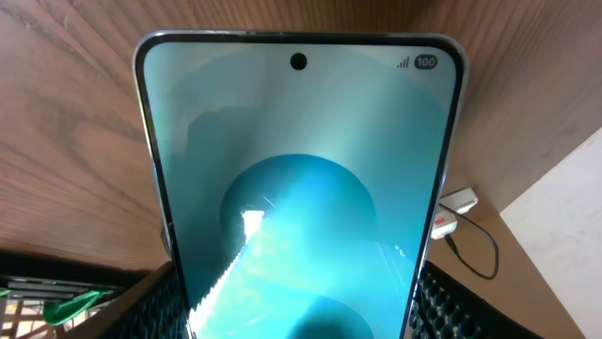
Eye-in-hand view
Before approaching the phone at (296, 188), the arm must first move 0.1 cm to the left and 3.5 cm up.
